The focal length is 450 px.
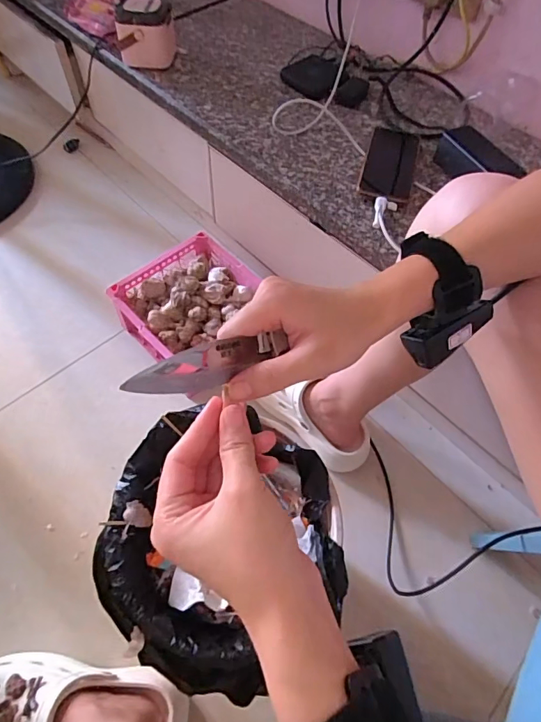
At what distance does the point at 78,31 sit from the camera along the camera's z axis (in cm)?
85.7

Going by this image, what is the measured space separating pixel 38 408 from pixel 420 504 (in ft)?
2.160

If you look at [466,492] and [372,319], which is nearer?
[372,319]

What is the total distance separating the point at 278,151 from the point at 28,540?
2.303 ft

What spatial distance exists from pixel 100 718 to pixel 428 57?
3.484 feet

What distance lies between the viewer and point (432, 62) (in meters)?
0.776

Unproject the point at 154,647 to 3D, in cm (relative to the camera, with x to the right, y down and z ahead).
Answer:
(-10.5, 25.3, 42.3)

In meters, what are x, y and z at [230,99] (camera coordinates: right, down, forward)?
(-0.073, -0.465, 0.748)

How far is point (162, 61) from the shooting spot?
776 millimetres

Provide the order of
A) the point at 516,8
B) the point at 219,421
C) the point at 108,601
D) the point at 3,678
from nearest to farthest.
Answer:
the point at 219,421 < the point at 108,601 < the point at 3,678 < the point at 516,8

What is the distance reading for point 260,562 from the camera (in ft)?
0.708

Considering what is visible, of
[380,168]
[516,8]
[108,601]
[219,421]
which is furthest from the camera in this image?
[380,168]

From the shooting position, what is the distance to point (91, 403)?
775mm

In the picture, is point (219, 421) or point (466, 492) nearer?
point (219, 421)

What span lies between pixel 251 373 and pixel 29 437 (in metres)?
0.639

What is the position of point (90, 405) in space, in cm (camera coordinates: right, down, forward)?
(-31.1, 7.2, 77.3)

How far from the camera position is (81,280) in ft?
3.059

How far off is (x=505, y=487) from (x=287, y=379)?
63.0 centimetres

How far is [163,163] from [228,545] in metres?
0.874

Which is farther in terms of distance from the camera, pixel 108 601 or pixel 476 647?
pixel 476 647

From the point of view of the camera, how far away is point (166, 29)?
0.746 m

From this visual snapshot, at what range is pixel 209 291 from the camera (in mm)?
794

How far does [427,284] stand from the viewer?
29.8 centimetres
